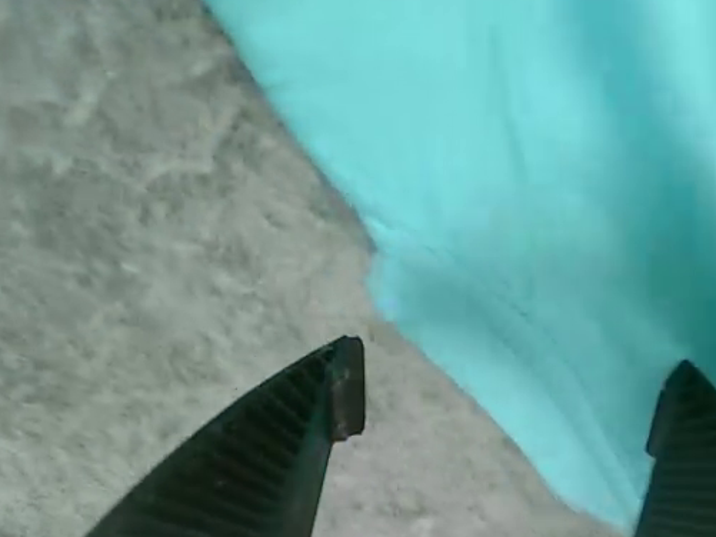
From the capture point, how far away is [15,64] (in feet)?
0.42

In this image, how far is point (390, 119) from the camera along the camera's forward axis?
119 mm

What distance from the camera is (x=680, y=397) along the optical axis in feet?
0.36

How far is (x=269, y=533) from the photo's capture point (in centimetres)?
8.5

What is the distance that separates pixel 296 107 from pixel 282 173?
0.052 ft

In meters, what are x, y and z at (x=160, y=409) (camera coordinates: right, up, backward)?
(-0.054, -0.038, -0.182)

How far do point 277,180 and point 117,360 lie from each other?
71 mm

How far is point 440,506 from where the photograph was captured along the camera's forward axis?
0.20 m

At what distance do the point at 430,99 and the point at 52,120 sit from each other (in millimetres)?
76

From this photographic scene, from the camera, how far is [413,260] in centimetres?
13.5

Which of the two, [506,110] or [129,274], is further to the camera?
[129,274]

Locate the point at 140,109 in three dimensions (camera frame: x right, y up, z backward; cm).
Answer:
(-4.3, 3.2, -13.1)

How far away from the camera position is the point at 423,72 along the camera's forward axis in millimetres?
118

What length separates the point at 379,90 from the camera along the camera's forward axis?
12.0cm

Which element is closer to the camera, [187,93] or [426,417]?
[187,93]

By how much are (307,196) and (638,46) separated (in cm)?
7.0

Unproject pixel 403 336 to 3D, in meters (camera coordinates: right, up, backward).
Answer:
(0.011, -0.016, -0.158)

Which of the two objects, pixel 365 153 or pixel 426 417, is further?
pixel 426 417

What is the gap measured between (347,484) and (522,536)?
0.190 feet

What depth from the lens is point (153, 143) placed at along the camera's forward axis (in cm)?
13.5

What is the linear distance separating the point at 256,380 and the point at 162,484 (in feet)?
0.26
